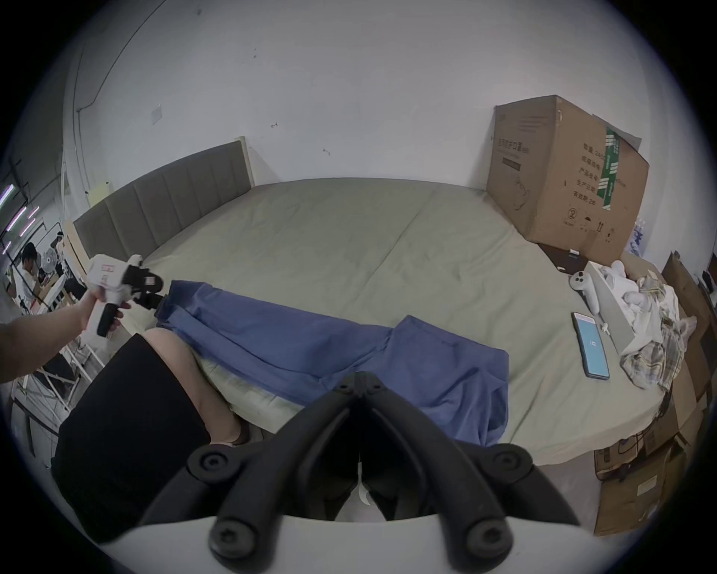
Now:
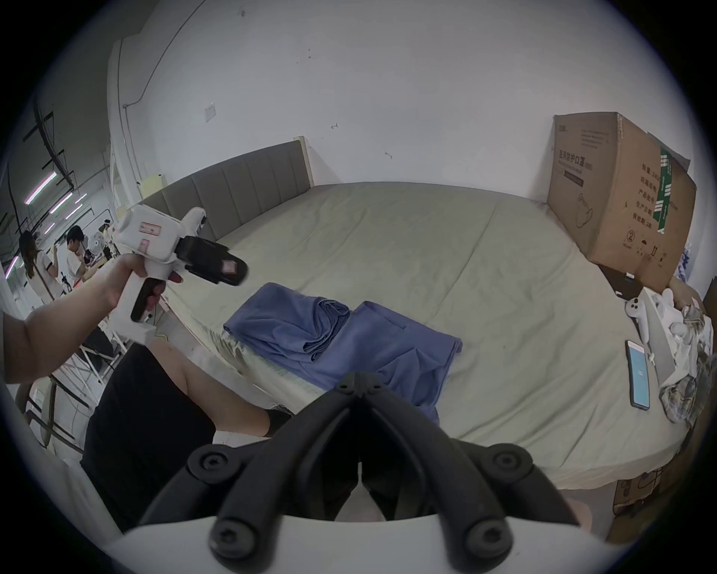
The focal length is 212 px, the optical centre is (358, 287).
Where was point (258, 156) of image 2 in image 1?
[198, 158]
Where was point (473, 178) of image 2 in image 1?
[410, 171]
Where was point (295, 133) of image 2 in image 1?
[236, 134]
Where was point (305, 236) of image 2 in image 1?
[238, 236]
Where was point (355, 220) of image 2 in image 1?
[287, 217]
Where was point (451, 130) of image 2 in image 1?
[388, 125]
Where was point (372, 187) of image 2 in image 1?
[310, 184]
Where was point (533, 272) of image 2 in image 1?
[463, 254]
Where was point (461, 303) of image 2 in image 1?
[382, 287]
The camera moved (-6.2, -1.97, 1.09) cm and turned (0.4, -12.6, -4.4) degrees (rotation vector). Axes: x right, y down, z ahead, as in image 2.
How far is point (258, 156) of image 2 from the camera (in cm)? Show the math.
Match in image 1: (198, 158)
Lens distortion: too large to triangulate
Estimated depth ≈ 94.3 cm
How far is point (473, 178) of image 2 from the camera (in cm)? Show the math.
Match in image 1: (410, 171)
Lens distortion: too large to triangulate
Estimated depth ≈ 93.9 cm
